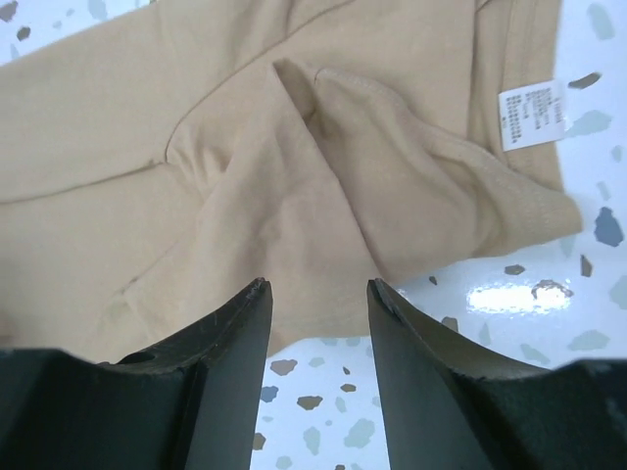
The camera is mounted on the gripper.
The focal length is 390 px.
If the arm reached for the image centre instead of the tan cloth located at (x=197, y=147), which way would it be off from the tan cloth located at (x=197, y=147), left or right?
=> right
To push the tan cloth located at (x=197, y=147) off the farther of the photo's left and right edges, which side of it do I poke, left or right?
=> left
